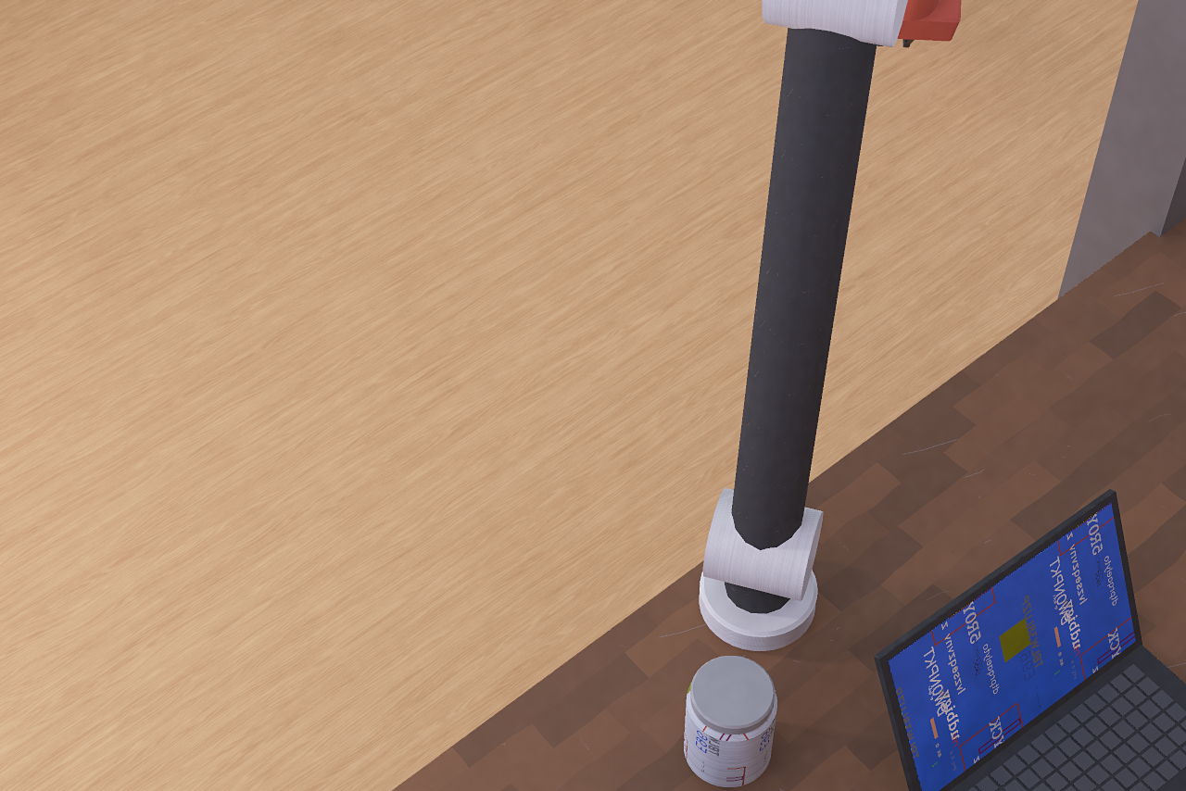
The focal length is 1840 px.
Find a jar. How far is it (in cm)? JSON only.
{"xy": [729, 721], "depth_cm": 172.3}
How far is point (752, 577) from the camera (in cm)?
183.1
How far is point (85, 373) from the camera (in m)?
3.117
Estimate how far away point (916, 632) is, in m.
1.704
